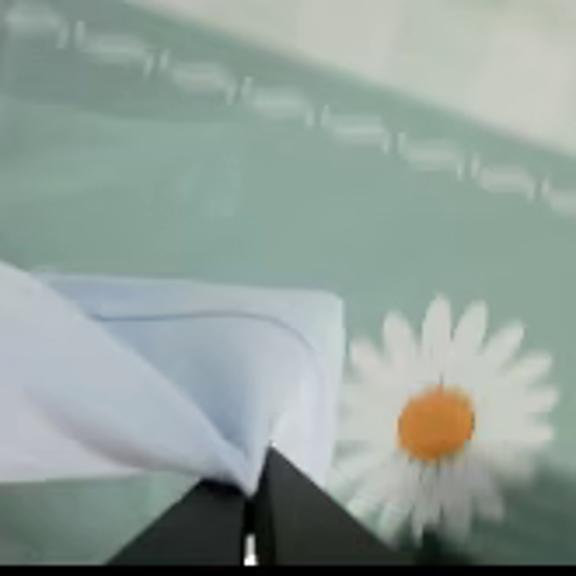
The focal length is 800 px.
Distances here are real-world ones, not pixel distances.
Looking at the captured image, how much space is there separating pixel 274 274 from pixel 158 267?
52 millimetres

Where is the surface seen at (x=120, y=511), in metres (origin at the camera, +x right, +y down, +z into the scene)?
(-0.083, 0.111, 0.390)

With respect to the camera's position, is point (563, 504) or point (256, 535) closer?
point (256, 535)

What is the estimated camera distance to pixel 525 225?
1.228 feet

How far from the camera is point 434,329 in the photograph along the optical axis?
1.251 ft

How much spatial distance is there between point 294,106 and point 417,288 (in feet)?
0.33

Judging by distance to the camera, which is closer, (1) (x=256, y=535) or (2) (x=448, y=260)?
(1) (x=256, y=535)

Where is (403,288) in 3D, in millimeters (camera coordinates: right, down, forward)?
(53, 0, 374)

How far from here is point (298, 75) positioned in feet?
1.12

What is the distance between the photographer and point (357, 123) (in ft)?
1.15

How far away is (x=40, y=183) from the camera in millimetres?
339

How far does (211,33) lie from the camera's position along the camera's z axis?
33.4 cm

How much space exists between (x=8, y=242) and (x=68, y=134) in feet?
0.18

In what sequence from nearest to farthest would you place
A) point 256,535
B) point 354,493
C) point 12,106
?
point 256,535 < point 12,106 < point 354,493

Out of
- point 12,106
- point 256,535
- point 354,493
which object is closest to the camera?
point 256,535

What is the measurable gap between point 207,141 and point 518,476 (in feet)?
0.75

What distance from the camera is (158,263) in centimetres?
35.5

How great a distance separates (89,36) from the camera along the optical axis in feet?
1.07

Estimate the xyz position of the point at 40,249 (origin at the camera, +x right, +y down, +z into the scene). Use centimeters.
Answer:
(-10.8, -1.7, 34.6)

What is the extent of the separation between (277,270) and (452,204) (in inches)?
3.31

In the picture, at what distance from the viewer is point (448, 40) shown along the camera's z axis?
13.71 inches
